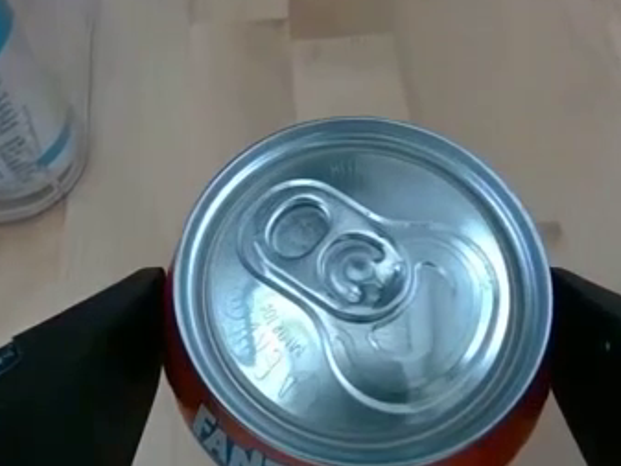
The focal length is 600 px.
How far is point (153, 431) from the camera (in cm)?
19.2
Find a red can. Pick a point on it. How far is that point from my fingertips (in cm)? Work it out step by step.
Where the fingertips would meet: at (331, 297), depth ≈ 11.0 cm
Red can: at (363, 302), depth ≈ 8.8 cm
Forward = object depth - fingertip depth = 8.8 - 11.0 = -2.2 cm
Right of the fingertips ≈ 0.3 cm
Down from the fingertips ≈ -0.3 cm
Distance = sqrt(forward^2 + right^2 + down^2) = sqrt((-2.2)^2 + 0.3^2 + (-0.3)^2) = 2.2 cm
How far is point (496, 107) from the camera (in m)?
0.247
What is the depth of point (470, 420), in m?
0.082
